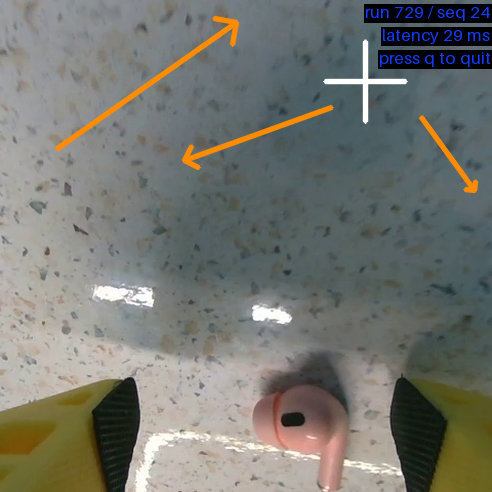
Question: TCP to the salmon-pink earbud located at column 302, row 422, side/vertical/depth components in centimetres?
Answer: 0.9 centimetres to the right, 0.3 centimetres down and 0.4 centimetres back to reach the salmon-pink earbud located at column 302, row 422.

